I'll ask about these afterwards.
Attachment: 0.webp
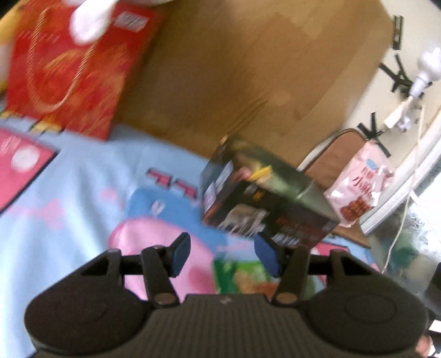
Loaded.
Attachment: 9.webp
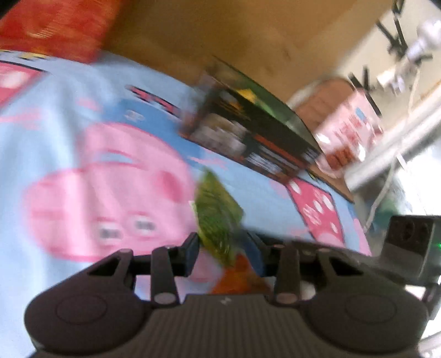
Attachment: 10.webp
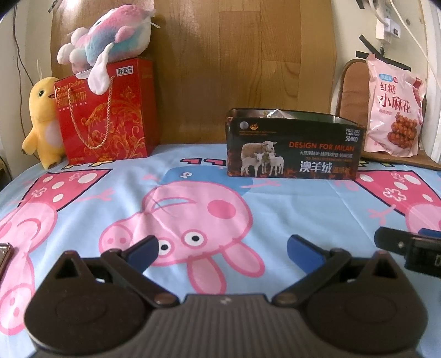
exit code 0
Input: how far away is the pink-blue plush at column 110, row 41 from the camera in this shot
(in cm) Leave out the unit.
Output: 23.3
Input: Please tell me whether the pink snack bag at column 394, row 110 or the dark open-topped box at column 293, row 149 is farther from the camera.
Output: pink snack bag
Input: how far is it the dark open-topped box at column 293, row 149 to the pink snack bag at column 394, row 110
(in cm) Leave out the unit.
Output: 31.2
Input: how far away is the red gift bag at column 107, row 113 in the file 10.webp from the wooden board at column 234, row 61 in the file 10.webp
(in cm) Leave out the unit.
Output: 27.4
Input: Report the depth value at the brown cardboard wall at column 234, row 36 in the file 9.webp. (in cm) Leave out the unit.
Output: 30.1
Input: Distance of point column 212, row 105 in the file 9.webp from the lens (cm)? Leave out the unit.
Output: 20.8
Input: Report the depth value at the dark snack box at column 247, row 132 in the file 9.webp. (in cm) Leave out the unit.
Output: 23.8
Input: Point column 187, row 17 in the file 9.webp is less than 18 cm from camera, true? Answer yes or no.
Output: No.
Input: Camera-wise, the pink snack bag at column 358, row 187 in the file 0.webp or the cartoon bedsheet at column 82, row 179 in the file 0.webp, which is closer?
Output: cartoon bedsheet
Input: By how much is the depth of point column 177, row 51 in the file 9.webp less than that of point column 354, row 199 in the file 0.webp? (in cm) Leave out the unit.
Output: 12.6
